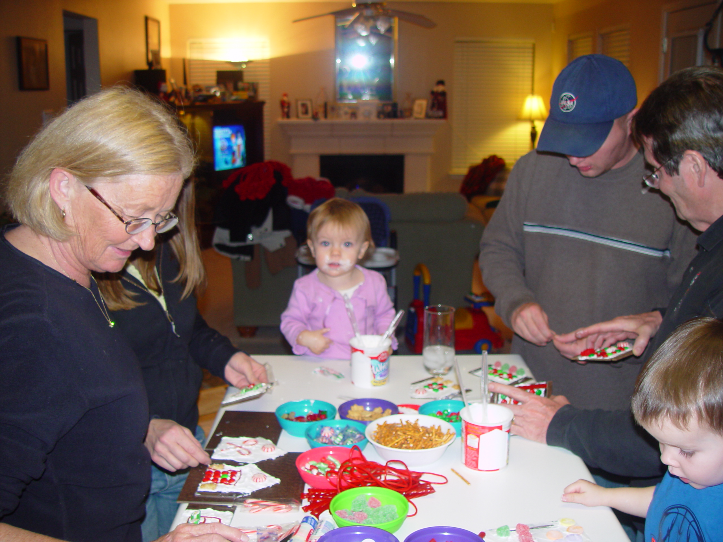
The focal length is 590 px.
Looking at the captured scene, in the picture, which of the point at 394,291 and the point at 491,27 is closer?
the point at 394,291

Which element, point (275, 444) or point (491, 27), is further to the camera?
point (491, 27)

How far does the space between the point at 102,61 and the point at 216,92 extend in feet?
5.77

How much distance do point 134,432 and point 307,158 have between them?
731 cm

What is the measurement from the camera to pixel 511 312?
1776 mm

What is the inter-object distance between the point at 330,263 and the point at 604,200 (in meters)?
0.87

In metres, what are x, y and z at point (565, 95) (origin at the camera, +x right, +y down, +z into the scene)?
(0.56, -0.48, 1.63)

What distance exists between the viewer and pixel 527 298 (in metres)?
1.79

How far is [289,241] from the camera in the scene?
4195mm

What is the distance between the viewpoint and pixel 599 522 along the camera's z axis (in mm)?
1043

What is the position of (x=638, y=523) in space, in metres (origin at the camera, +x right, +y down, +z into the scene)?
(0.65, 0.59, 1.39)

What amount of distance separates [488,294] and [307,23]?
513 cm

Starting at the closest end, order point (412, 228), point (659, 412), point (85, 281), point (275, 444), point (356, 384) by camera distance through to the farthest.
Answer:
point (659, 412) → point (85, 281) → point (275, 444) → point (356, 384) → point (412, 228)

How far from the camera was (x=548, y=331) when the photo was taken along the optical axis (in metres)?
1.66

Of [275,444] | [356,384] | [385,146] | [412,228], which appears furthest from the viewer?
[385,146]

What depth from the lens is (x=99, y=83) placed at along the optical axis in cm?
571

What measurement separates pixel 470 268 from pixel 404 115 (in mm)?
4180

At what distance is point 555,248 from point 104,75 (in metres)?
5.50

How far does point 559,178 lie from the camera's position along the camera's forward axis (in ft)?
5.98

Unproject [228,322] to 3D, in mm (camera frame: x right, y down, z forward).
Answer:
(-1050, 406, 4668)

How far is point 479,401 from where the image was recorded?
1.43 meters

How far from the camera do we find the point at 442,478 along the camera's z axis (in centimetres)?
117

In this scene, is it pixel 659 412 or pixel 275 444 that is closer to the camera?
pixel 659 412
